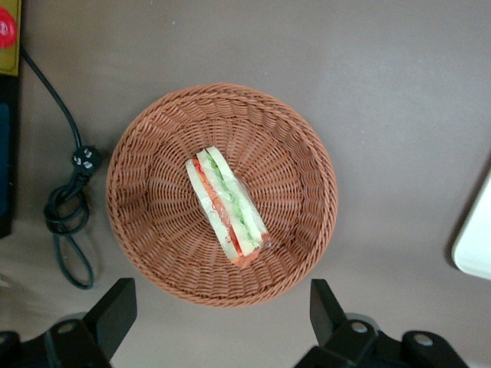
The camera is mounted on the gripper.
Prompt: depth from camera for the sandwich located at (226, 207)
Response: about 33.7 cm

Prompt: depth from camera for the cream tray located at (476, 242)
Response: about 42.7 cm

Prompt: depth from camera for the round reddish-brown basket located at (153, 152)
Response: about 40.2 cm

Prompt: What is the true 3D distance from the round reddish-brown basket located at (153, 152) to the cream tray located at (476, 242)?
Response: about 47.6 cm

